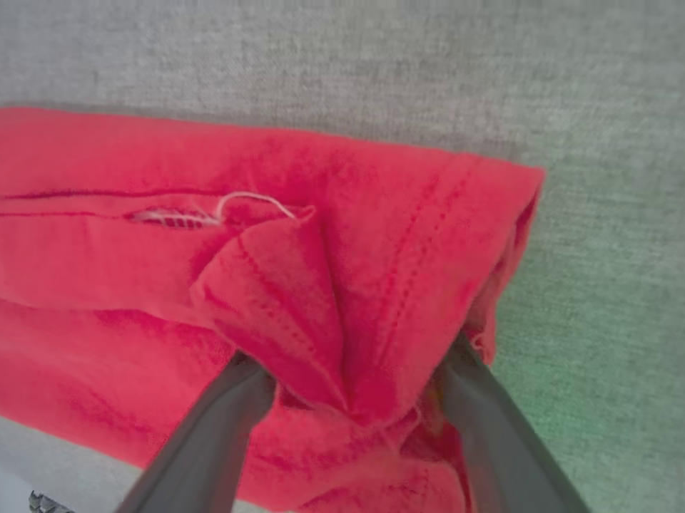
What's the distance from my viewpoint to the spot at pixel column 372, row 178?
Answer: approximately 79 mm
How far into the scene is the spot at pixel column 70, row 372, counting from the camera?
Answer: approximately 132 mm
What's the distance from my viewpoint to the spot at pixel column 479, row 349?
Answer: approximately 85 mm
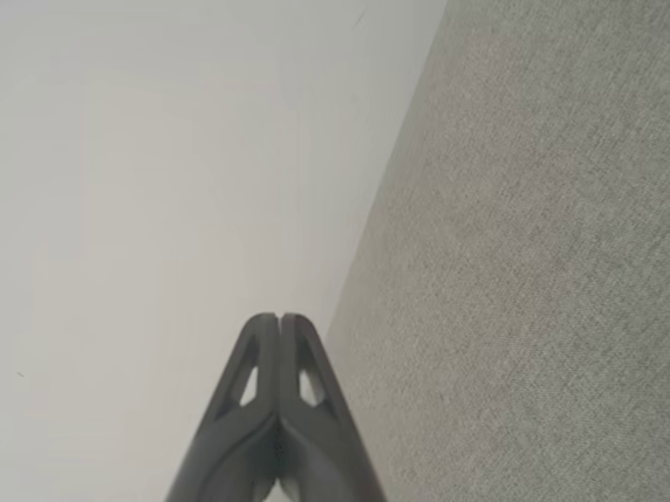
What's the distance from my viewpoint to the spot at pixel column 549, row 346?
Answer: approximately 210 mm
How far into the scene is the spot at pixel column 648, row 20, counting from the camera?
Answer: approximately 187 mm
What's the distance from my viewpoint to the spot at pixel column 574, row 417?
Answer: approximately 197 mm
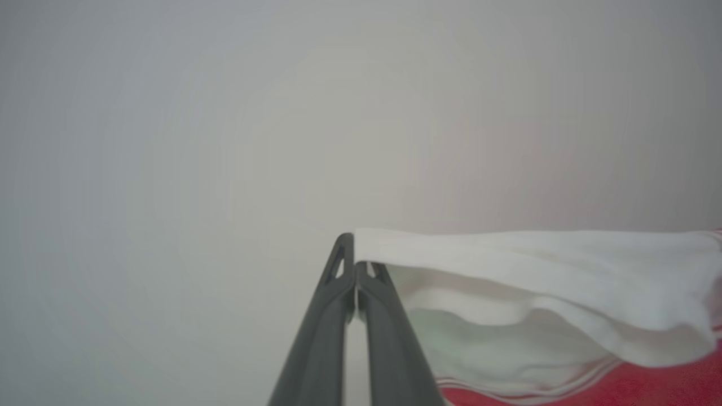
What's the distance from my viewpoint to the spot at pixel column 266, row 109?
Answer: approximately 339 mm
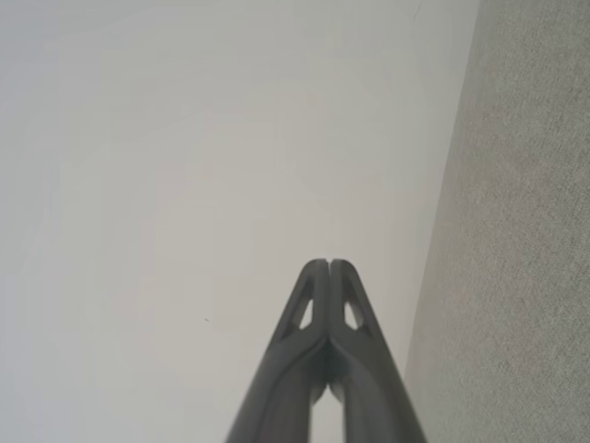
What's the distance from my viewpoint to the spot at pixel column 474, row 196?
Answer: approximately 313 mm
